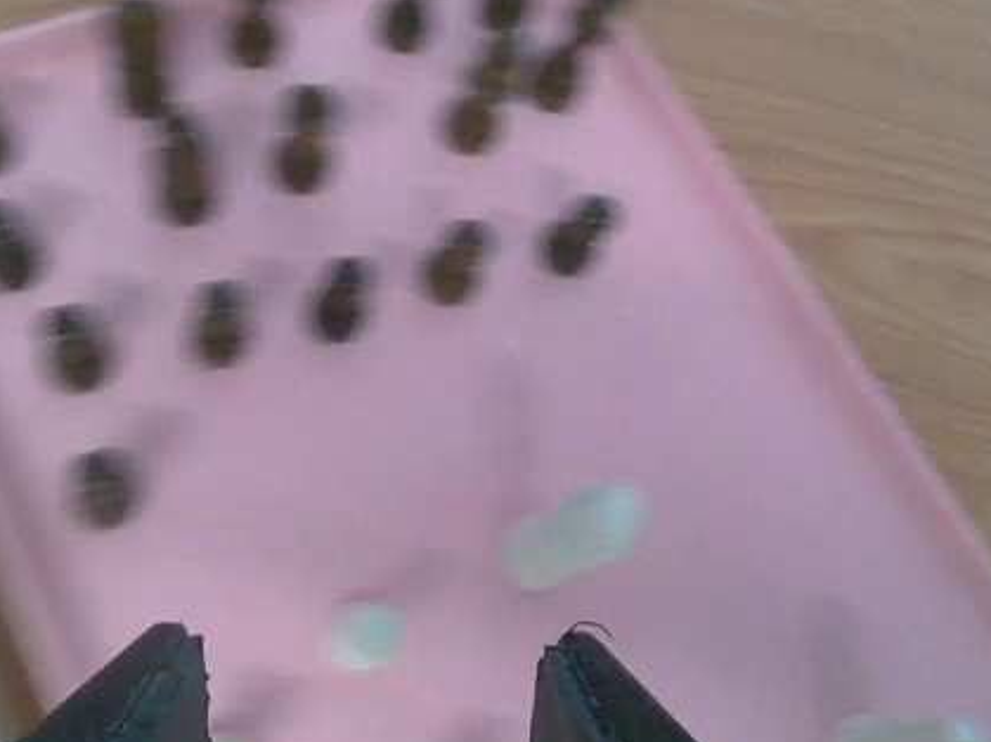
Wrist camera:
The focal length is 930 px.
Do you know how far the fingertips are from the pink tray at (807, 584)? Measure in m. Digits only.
0.186

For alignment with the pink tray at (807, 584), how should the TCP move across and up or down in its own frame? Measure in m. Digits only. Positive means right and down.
0.111, 0.086

